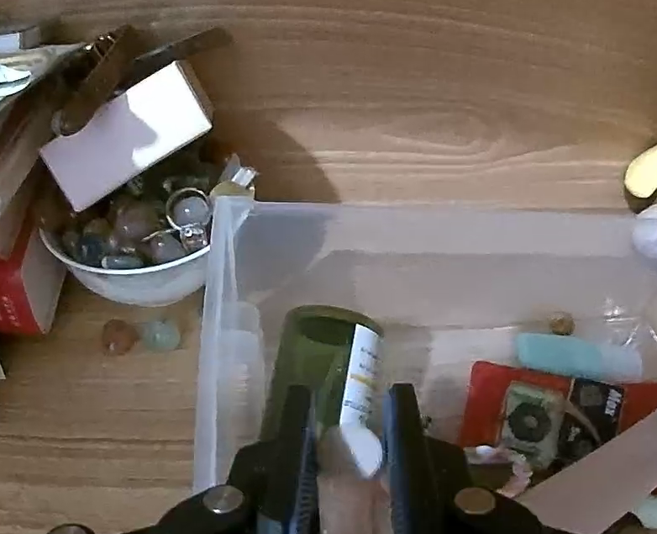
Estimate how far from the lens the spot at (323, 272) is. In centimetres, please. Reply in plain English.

Measured from the camera, the spot at (323, 272) is 23.0 centimetres away.

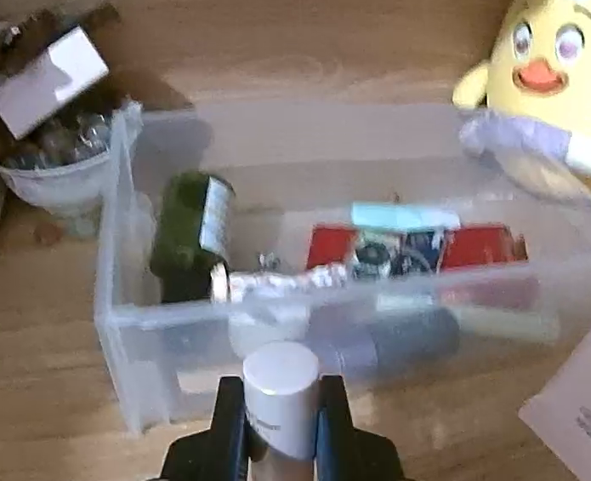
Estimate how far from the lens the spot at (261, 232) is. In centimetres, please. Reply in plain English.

Measured from the camera, the spot at (261, 232) is 33.3 centimetres away.

